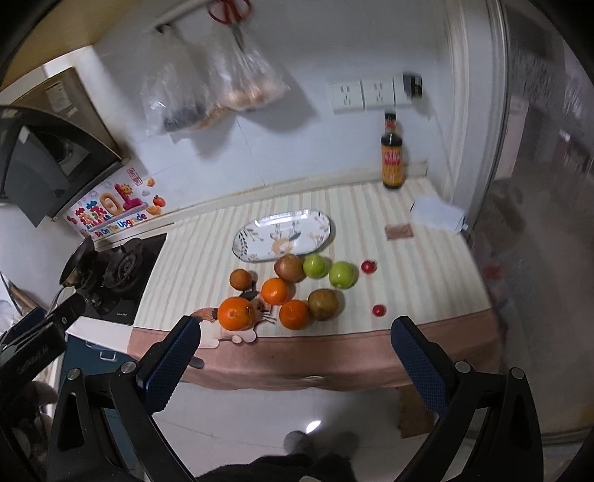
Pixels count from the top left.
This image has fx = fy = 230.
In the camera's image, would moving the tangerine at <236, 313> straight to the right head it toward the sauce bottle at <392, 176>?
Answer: yes
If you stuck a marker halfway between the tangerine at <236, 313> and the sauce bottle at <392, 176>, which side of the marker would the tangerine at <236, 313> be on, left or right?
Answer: left
